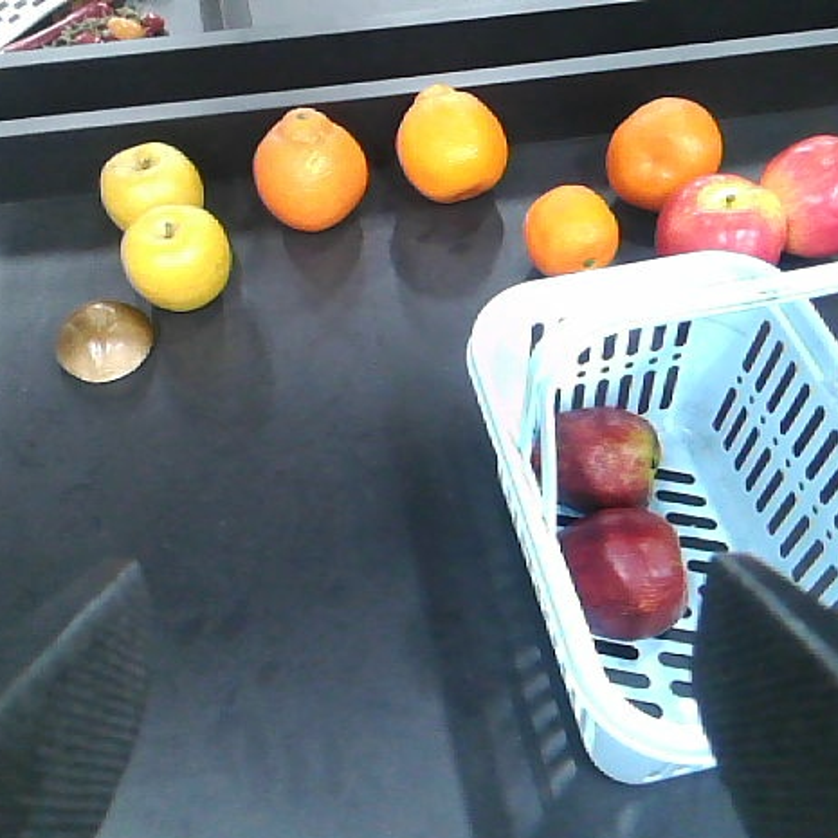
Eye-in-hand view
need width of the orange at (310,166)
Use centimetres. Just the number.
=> 9.0
